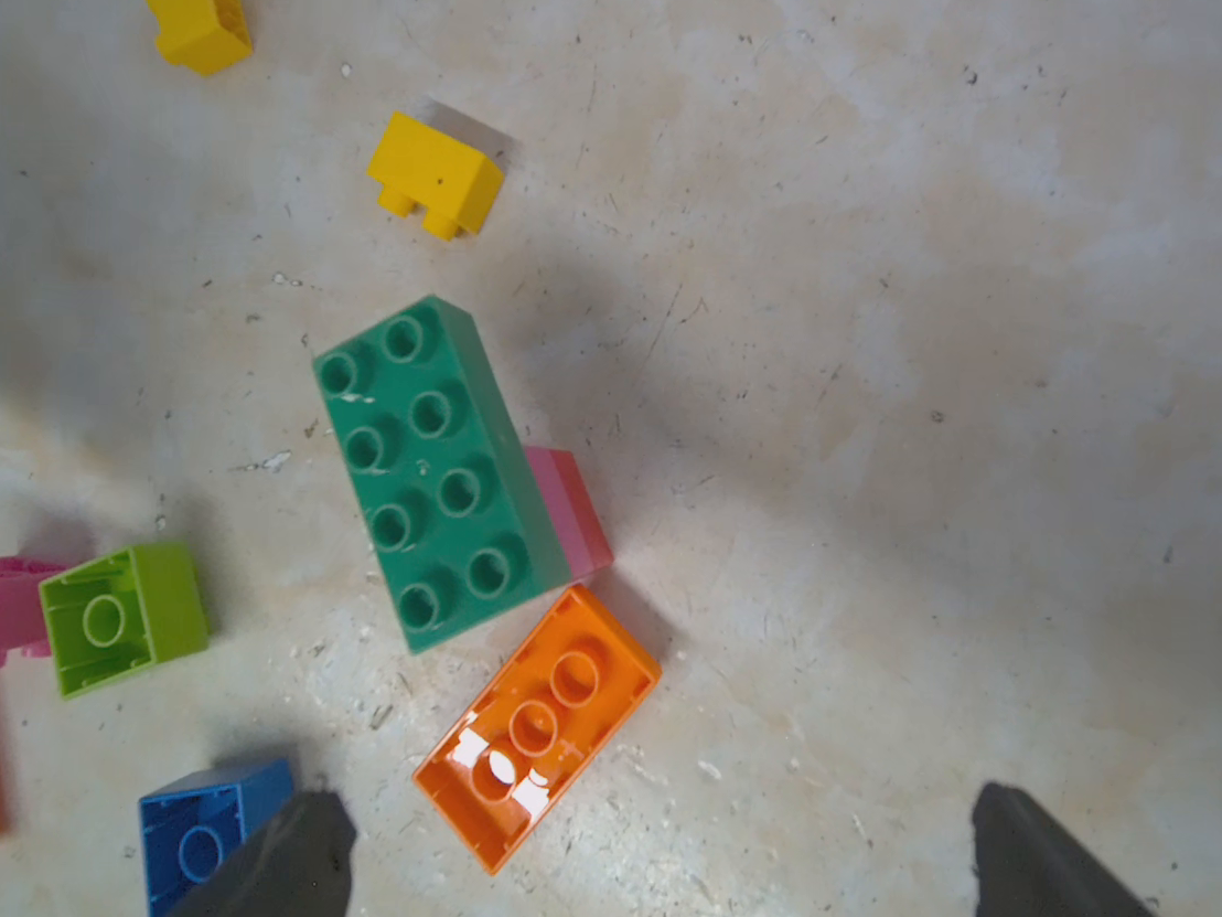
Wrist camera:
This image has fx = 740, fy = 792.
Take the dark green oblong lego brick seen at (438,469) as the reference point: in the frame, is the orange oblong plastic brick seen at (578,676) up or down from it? down
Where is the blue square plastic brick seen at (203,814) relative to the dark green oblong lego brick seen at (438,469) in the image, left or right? left
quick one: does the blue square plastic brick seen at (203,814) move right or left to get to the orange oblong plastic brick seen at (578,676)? right
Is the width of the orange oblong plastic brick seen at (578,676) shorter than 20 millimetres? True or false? false
